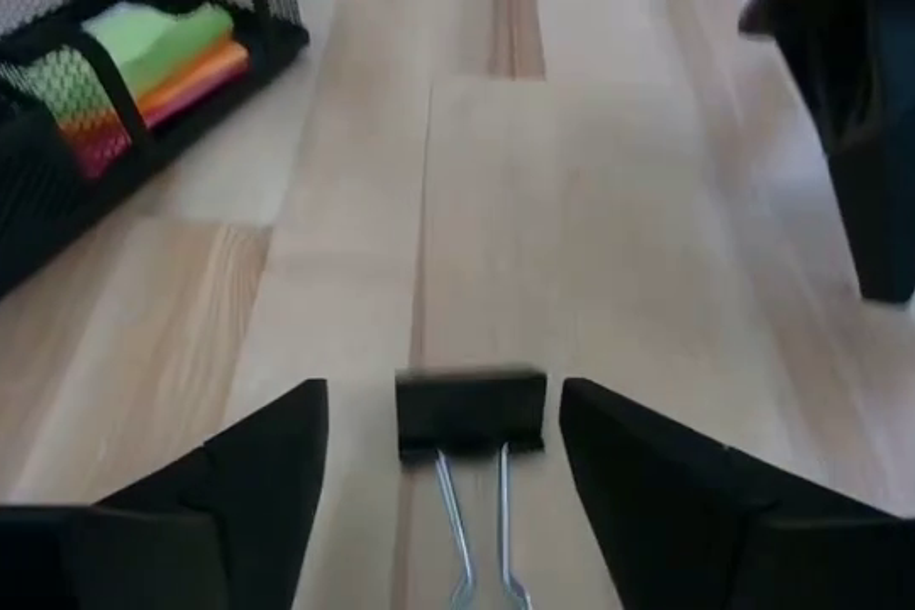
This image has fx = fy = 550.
1. Give the end-effector-frame move to the small black binder clip at (471,415), all three parts. Give it in centimeters. Reply in plain English.
It's 0.7cm to the right, 1.0cm down and 1.4cm forward.
